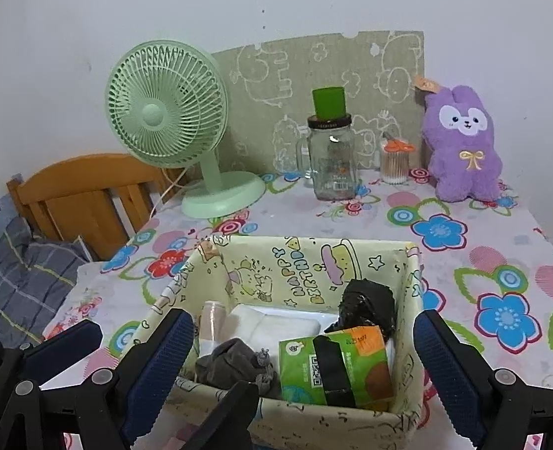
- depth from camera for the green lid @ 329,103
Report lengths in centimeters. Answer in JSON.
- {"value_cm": 44.3}
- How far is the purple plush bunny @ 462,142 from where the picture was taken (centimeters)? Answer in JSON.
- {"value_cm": 41.9}
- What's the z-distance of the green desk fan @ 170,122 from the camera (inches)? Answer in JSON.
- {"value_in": 16.5}
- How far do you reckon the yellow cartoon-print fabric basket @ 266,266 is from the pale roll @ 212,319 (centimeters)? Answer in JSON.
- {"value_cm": 7.1}
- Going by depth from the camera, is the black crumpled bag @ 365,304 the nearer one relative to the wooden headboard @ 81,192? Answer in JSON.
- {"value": true}
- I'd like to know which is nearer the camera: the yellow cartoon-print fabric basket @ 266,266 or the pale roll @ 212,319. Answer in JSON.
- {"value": "pale roll"}
